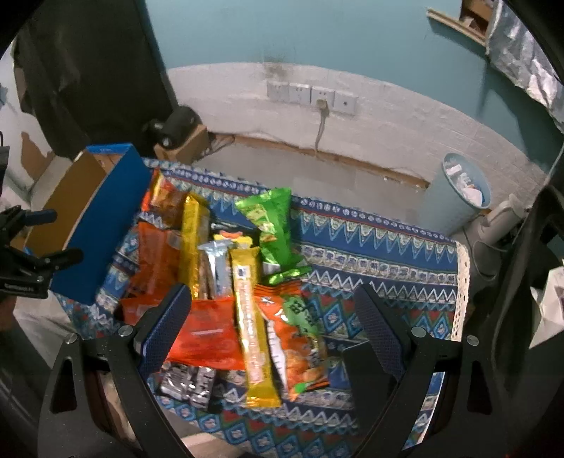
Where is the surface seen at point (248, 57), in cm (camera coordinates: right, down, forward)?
(-9.1, -62.4, 61.4)

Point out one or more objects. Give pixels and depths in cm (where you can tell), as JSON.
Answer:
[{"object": "black office chair", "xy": [529, 264]}, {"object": "bright orange pack", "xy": [208, 335], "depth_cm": 22.5}, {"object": "carton", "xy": [191, 146], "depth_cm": 92.0}, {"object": "orange-green bag", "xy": [300, 335], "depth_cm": 22.8}, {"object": "yellow bar", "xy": [250, 317], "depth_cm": 25.1}]

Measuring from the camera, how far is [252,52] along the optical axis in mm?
590

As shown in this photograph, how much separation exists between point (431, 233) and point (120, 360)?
0.41 m

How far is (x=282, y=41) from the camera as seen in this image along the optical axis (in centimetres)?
52.4

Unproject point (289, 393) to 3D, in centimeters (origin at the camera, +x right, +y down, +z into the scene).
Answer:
(1.9, 18.7, 19.2)

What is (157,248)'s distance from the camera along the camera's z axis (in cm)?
27.4

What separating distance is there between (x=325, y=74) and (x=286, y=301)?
0.72m

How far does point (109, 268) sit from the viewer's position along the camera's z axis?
31.8cm

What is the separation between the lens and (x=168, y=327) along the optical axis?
81 mm

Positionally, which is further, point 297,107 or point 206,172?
point 297,107

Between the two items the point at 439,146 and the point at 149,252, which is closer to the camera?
the point at 149,252

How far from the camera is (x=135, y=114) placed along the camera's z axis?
70.6 centimetres

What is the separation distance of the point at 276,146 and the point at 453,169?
0.75 metres

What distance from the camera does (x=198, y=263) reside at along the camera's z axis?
0.29 meters

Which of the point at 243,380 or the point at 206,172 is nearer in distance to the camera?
the point at 243,380

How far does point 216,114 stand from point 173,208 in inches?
30.59

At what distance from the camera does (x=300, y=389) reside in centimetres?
19.2
